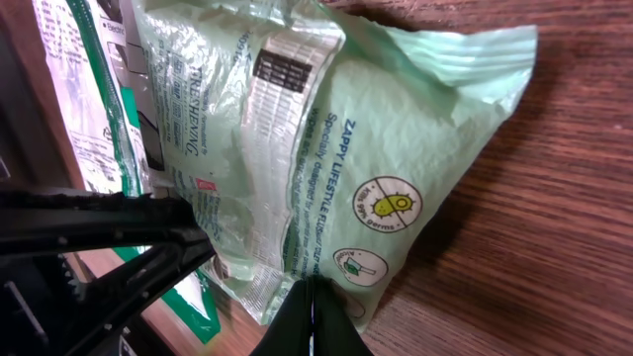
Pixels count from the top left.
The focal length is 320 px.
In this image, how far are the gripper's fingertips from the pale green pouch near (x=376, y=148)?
Looks like 5.3 centimeters.
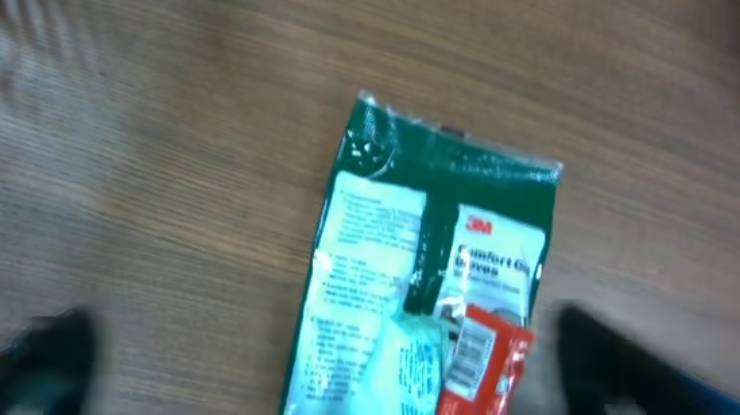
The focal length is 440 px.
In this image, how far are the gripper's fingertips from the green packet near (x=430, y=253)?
Looks like 15.1 centimeters.
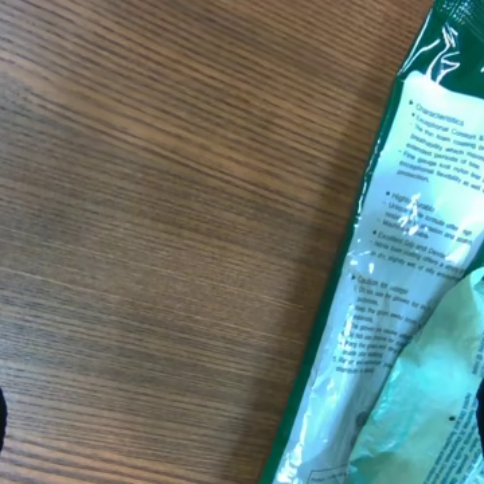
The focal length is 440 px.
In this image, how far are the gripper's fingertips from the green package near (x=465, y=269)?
Looks like 11.7 centimeters.
